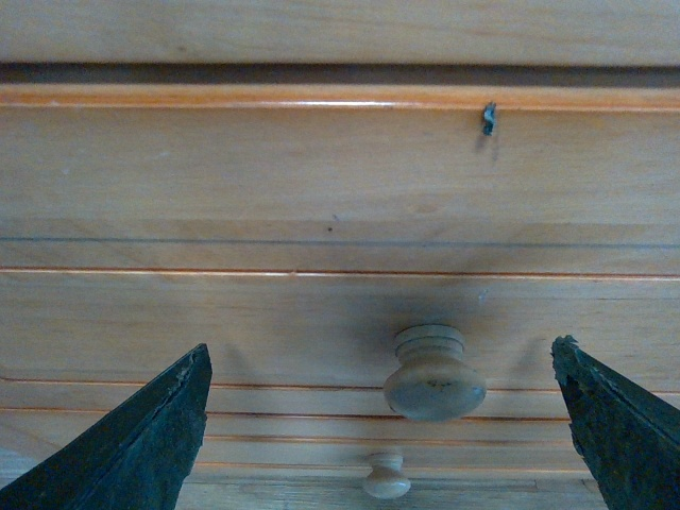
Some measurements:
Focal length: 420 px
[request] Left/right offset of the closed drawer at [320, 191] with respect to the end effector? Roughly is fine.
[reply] 1 cm left.
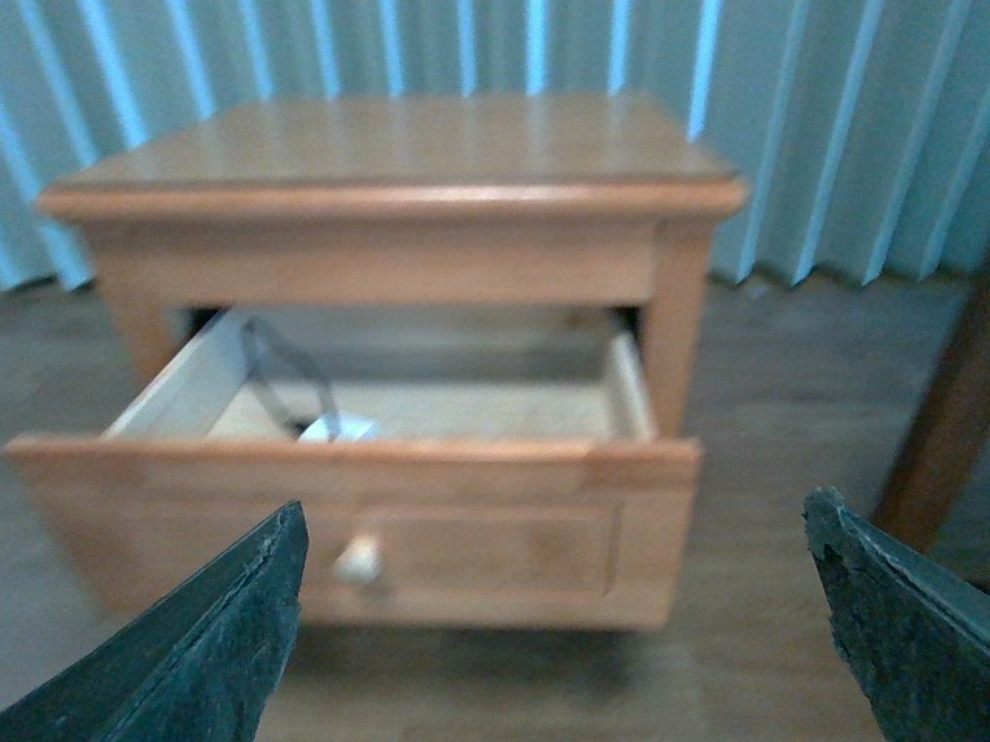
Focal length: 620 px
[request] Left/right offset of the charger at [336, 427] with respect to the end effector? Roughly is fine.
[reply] 13 cm left.
